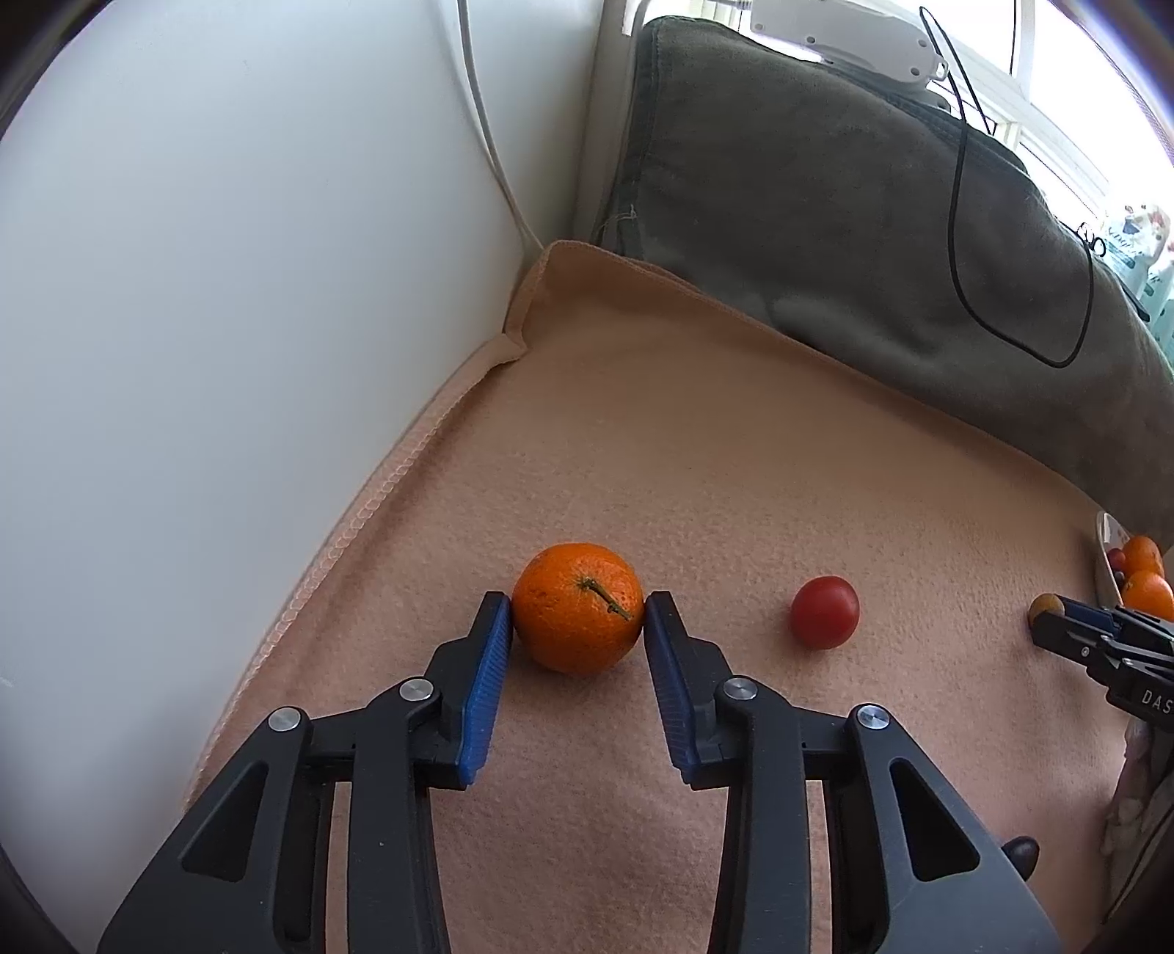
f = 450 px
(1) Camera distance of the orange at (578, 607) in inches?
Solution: 4.2 inches
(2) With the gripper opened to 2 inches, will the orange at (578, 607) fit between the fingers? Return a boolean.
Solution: True
